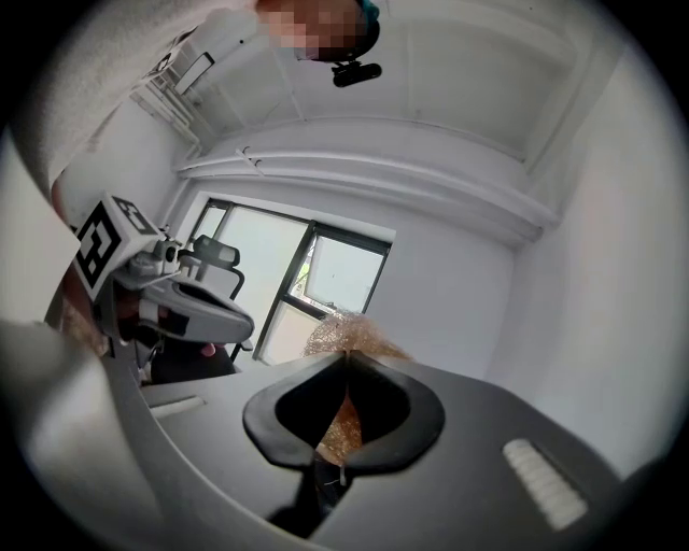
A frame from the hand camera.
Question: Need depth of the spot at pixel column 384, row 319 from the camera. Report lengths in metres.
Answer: Along the camera's viewing axis, the spot at pixel column 384, row 319 is 1.149 metres out.

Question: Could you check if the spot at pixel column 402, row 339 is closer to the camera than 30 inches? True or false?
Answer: False.

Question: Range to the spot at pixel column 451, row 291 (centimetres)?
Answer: The spot at pixel column 451, row 291 appears at a camera distance of 108.1 centimetres.

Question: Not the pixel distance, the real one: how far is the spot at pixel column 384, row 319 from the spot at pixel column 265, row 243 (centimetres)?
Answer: The spot at pixel column 265, row 243 lies at a distance from the spot at pixel column 384, row 319 of about 175.1 centimetres.

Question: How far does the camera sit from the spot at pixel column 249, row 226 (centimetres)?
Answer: Relative to the camera, the spot at pixel column 249, row 226 sits at a depth of 218.0 centimetres.

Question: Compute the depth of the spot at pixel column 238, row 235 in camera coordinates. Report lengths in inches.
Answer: Measured from the camera, the spot at pixel column 238, row 235 is 86.4 inches away.

